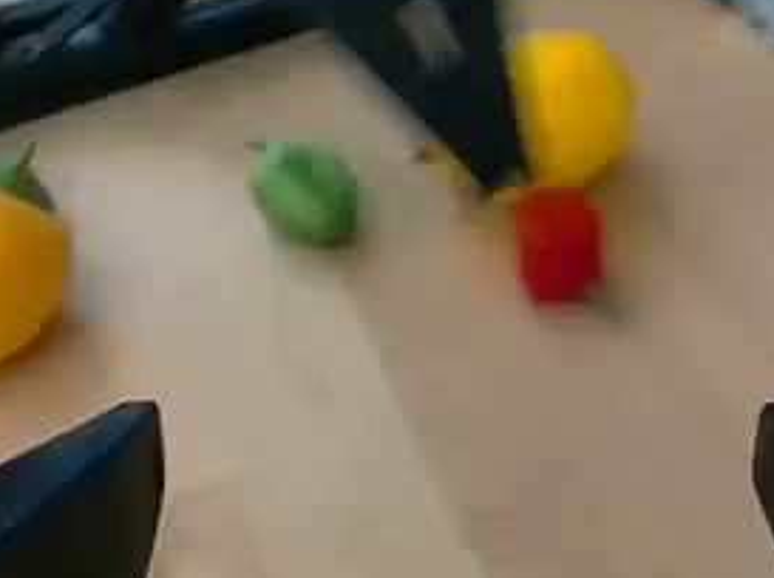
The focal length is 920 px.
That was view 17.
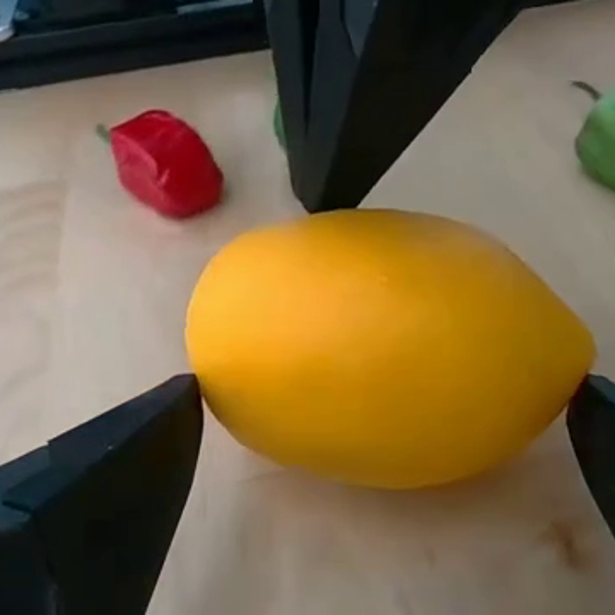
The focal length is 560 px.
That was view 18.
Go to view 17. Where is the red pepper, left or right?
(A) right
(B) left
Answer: A
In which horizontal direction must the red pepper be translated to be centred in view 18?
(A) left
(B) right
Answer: B
